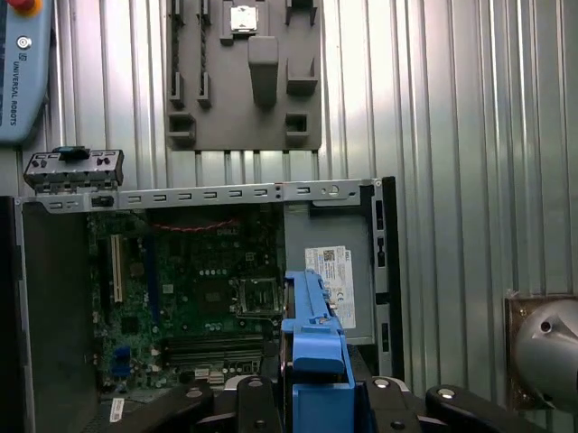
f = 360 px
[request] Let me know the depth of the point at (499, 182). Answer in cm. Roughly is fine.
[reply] 50 cm
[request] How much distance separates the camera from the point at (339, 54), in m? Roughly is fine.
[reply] 0.49 m
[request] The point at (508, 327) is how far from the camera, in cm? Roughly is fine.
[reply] 50 cm
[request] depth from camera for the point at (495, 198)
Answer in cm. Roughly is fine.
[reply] 50 cm
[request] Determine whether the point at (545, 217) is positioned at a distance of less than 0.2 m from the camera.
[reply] No
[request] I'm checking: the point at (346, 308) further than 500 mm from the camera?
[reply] No
